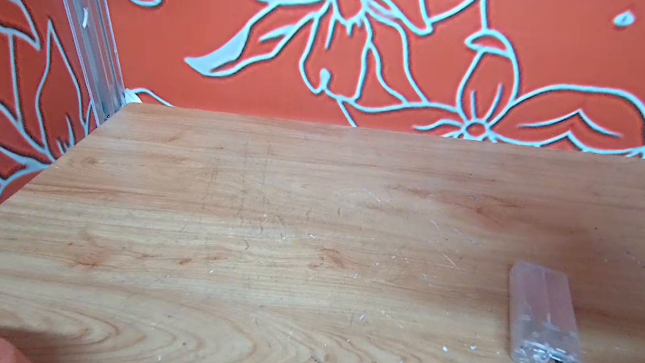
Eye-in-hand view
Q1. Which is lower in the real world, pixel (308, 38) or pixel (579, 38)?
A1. pixel (308, 38)

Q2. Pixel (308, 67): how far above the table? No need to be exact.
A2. 5 cm

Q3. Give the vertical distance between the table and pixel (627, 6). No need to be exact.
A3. 14 cm

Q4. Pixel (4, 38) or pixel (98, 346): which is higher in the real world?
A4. pixel (4, 38)

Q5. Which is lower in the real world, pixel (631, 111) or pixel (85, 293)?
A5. pixel (85, 293)

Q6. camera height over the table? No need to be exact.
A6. 19 cm

